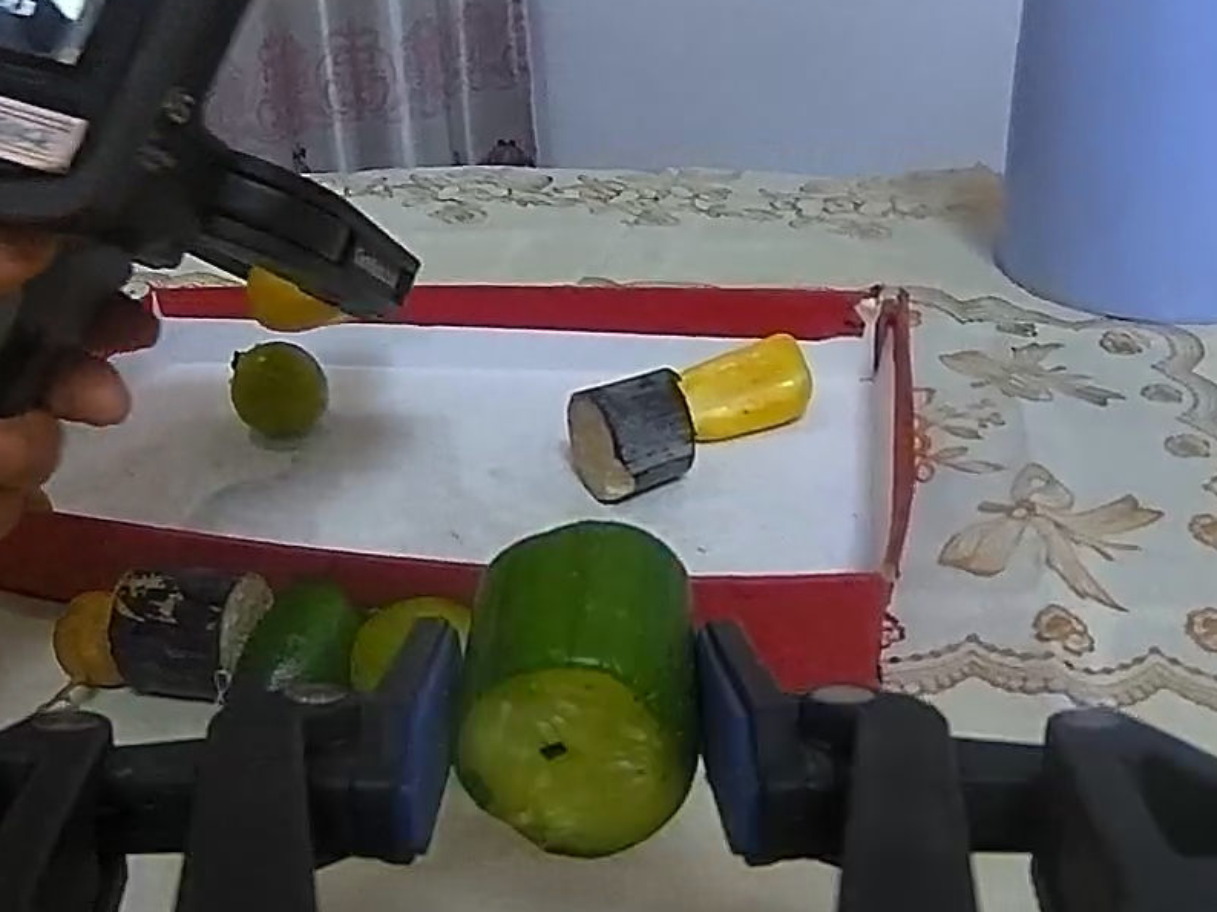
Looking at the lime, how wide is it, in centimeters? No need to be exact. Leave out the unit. 4
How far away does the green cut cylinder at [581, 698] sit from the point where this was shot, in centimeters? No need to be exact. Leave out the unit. 12
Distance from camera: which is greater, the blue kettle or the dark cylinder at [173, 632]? blue kettle
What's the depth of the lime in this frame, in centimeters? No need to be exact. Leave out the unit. 40
